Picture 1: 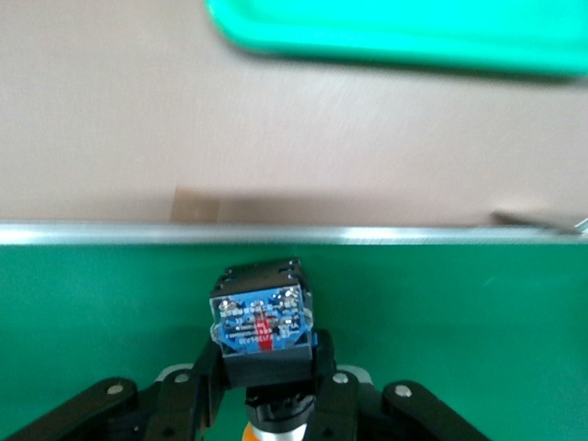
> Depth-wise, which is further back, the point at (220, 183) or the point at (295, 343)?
The point at (220, 183)
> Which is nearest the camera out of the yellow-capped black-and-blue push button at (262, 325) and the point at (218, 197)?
The yellow-capped black-and-blue push button at (262, 325)
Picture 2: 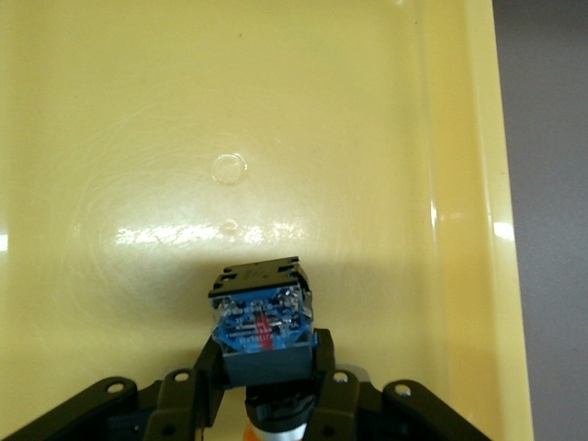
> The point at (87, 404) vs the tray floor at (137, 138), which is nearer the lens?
The point at (87, 404)
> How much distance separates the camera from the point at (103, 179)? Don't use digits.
Seventeen centimetres
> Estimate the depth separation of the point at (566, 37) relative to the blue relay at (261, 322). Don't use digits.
Nine centimetres
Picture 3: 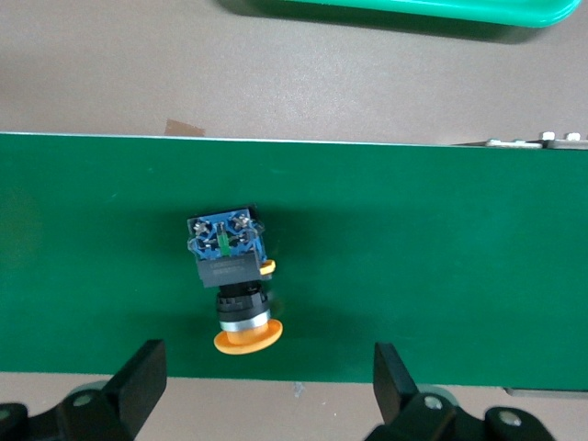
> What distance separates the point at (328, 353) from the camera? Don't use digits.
Twenty-two centimetres
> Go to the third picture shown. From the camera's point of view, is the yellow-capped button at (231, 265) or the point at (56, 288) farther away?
The point at (56, 288)
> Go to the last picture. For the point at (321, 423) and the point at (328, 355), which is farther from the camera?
The point at (321, 423)
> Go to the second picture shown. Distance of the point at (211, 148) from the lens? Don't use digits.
Eighteen centimetres
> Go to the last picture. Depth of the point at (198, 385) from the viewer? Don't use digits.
Thirty centimetres
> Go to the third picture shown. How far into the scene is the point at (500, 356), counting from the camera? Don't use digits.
Twenty-two centimetres
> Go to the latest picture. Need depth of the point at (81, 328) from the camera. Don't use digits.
Twenty-one centimetres
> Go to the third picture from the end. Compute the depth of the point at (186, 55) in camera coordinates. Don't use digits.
Twenty-one centimetres
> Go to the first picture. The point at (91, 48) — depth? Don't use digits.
Twenty centimetres
